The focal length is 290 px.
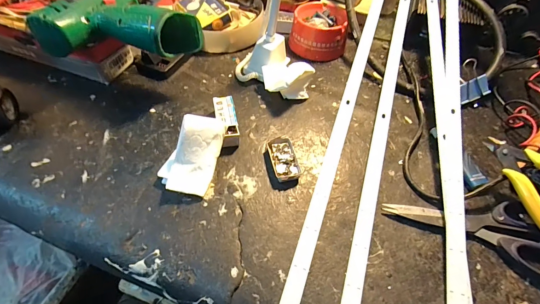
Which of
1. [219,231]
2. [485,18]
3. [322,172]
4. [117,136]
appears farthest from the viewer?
[485,18]

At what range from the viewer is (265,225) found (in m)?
0.264

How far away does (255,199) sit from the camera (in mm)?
279

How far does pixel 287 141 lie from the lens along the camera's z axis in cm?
31.3

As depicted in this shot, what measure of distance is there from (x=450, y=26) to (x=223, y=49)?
309 mm

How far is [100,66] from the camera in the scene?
35.3 centimetres

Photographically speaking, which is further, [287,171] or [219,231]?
[287,171]

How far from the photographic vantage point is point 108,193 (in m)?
0.279

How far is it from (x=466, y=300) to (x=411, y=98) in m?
0.243

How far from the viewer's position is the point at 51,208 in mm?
274

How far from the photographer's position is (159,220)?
265mm

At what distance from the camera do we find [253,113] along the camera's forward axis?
0.347 m

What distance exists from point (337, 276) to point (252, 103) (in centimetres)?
21.5

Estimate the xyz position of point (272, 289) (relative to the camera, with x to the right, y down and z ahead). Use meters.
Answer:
(0.003, 0.110, 0.234)

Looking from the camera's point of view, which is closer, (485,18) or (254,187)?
(254,187)

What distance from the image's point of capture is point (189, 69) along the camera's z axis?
1.291 feet

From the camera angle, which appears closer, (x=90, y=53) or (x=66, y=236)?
(x=66, y=236)

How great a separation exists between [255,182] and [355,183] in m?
0.101

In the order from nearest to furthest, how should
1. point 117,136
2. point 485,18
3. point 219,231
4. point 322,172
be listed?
point 219,231
point 322,172
point 117,136
point 485,18

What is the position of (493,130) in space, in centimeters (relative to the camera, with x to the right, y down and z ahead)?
(28.0, -2.7, 35.2)

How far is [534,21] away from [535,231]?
347 mm

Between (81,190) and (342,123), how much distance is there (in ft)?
0.875

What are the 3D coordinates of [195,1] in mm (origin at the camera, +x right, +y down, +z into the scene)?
(-108, -218, 422)
